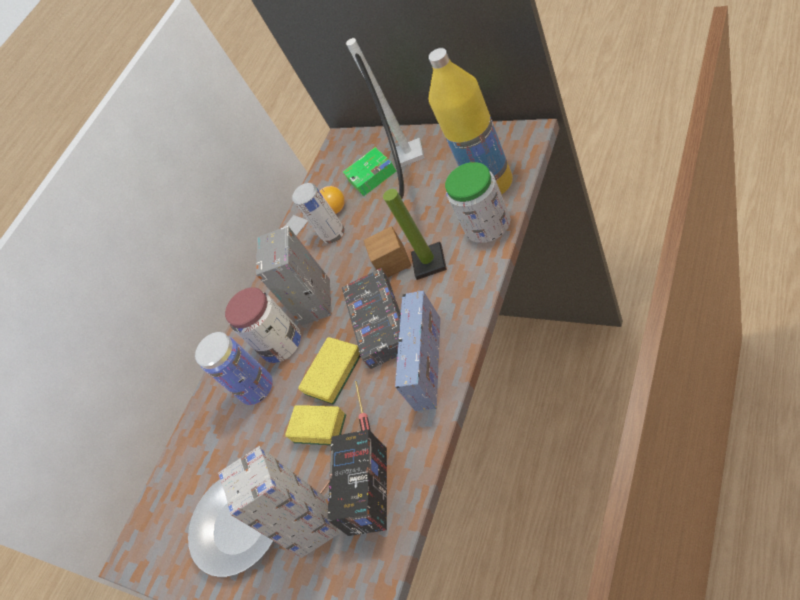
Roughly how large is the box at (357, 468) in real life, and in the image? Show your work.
Actual size ≈ 15.0 cm
Endpoints: (357, 432), (357, 534)
Apparent size = 534 - 432 = 102 px
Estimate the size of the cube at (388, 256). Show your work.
Actual size ≈ 8.2 cm
Endpoints: (377, 233), (396, 272)
Apparent size = √((396 - 377)² + (272 - 233)²) = 43 px
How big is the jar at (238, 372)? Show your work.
Actual size ≈ 15.4 cm
Endpoints: (203, 340), (264, 397)
Apparent size = √((264 - 203)² + (397 - 340)²) = 83 px
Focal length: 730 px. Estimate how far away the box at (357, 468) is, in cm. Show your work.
Distance = focal length × actual size / apparent size = 730 × 15.0 / 102 = 107.4 cm
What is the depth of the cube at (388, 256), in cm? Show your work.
Distance = focal length × actual size / apparent size = 730 × 8.2 / 43 = 139.2 cm
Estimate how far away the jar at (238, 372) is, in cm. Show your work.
Distance = focal length × actual size / apparent size = 730 × 15.4 / 83 = 135.4 cm
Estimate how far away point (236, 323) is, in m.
1.269
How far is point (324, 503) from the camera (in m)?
1.144
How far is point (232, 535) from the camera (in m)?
1.186
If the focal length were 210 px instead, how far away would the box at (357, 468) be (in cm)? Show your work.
Distance = focal length × actual size / apparent size = 210 × 15.0 / 102 = 30.9 cm
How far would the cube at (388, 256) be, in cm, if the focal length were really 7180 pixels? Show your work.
Distance = focal length × actual size / apparent size = 7180 × 8.2 / 43 = 1369.2 cm
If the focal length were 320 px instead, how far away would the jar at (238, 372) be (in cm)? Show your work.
Distance = focal length × actual size / apparent size = 320 × 15.4 / 83 = 59.4 cm
